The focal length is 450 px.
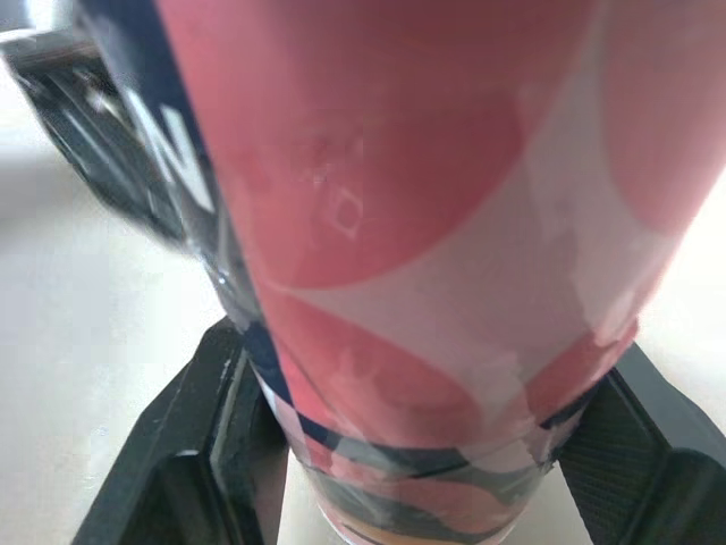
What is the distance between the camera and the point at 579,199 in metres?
0.047

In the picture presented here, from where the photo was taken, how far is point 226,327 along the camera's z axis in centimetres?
7.3

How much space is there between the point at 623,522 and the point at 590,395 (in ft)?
0.060

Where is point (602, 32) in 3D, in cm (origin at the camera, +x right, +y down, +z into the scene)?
(2.0, -2.0, 3.7)

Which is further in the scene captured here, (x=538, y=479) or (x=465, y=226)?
(x=538, y=479)

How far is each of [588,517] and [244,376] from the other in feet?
0.185

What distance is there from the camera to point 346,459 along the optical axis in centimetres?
5.9

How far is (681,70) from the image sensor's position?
1.63 inches

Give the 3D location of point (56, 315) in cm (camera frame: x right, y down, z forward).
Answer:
(-10.5, 1.4, 15.1)

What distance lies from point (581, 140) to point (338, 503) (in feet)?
0.197

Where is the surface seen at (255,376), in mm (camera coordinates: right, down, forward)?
(-16, 15, 66)

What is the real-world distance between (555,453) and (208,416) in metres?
0.051

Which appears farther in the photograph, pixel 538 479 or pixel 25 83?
pixel 25 83

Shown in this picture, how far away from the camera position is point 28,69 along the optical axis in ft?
0.378

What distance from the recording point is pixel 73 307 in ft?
0.501

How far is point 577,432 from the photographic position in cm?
6.8

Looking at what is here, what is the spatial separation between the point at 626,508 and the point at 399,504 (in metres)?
0.032

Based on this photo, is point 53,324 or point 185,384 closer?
point 185,384

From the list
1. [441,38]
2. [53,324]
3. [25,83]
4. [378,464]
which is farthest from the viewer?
[53,324]

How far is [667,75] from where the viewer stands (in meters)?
0.041

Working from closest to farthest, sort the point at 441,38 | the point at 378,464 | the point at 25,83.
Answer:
the point at 441,38, the point at 378,464, the point at 25,83

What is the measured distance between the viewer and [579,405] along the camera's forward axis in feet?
0.202
